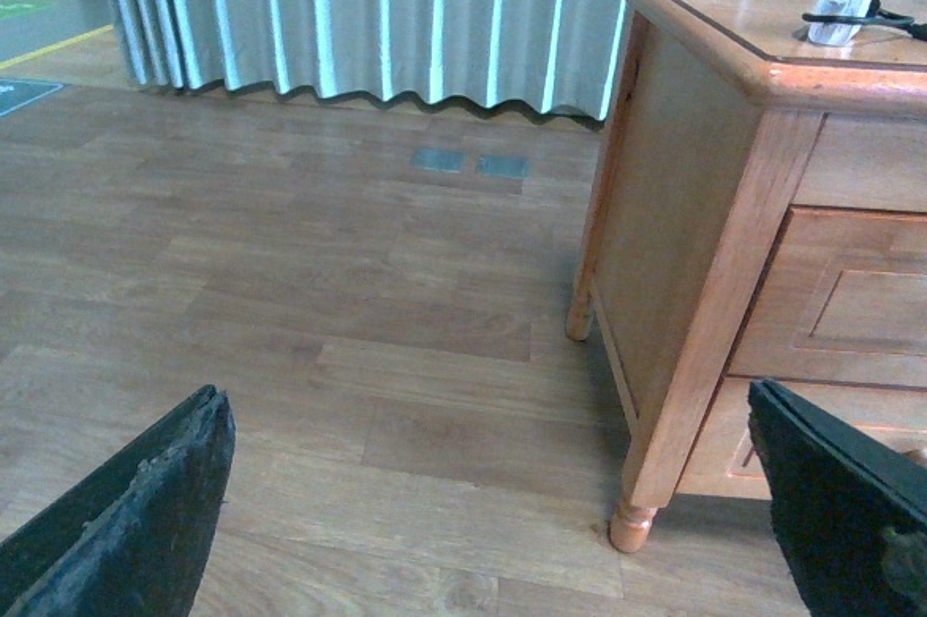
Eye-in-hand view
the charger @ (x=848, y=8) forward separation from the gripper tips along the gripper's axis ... 34 cm
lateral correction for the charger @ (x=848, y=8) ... Right: 26 cm
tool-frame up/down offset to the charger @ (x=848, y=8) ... Up: 2 cm
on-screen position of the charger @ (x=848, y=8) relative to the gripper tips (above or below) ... Above
